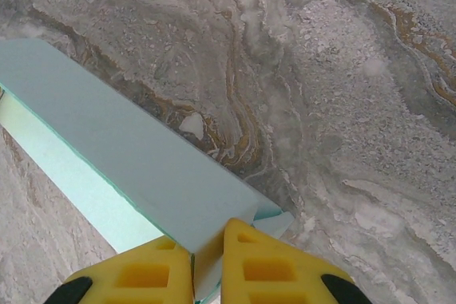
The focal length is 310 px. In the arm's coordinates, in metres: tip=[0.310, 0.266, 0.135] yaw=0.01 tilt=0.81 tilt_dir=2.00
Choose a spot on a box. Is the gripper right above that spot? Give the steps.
Box: at (122, 148)
Where the gripper would land: (205, 242)
Offset right in the picture: about -0.032 m
Offset up in the picture: about 0.031 m
Picture right, in the arm's axes = (cos(yaw), sin(yaw)) = (cos(0.01), sin(0.01)) = (1.000, 0.010)
Picture up, in the arm's axes = (-sin(yaw), cos(yaw)) = (-0.010, 1.000)
Move = offset right * picture right + offset up * picture up = -0.032 * (1.000, 0.010) + 0.031 * (-0.010, 1.000) = (-0.032, 0.031) m
Target = tip + move = (0.310, 0.266) + (-0.032, 0.031) = (0.278, 0.297) m
Distance to move = sqrt((-0.032)^2 + 0.031^2) = 0.045 m
Lined up (within 0.02 m)? 0.045 >= 0.02, so no
